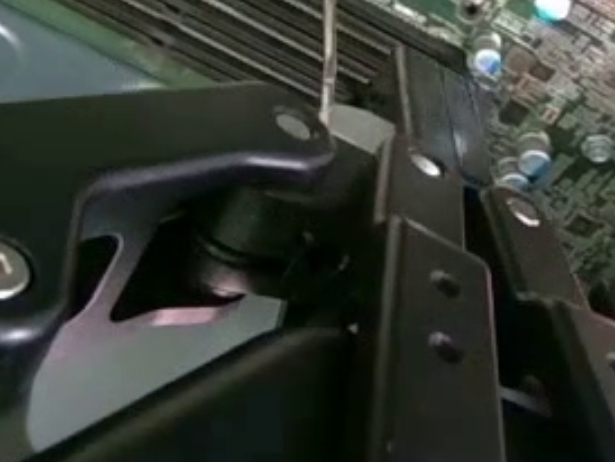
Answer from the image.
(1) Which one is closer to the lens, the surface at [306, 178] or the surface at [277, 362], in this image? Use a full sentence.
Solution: In the comparison between the surface at [306, 178] and the surface at [277, 362], the closer to the camera is the surface at [277, 362].
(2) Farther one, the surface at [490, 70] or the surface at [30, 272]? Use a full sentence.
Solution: In terms of distance to the camera, between the surface at [490, 70] and the surface at [30, 272] the larger belongs to the surface at [490, 70].
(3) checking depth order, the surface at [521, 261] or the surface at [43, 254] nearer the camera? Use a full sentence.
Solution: For the surface at [521, 261] versus the surface at [43, 254], closer to the camera is the surface at [43, 254].
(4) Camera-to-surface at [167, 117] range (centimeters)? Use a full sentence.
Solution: From the lens, the surface at [167, 117] is about 10.2 cm away.
